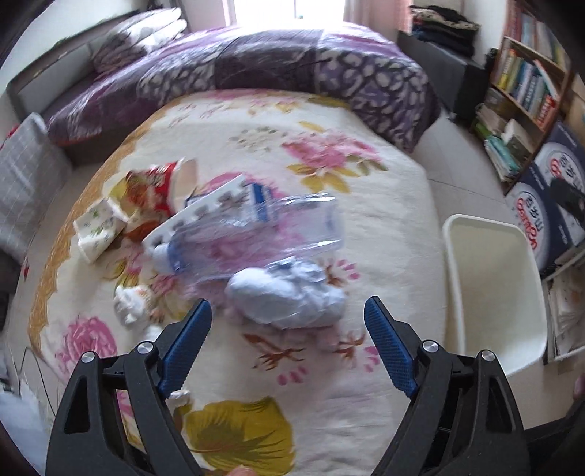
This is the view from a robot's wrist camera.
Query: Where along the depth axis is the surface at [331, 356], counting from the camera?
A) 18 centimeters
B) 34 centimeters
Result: A
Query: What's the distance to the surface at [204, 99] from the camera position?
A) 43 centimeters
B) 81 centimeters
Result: A
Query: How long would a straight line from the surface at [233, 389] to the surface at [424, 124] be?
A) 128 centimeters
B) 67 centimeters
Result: B
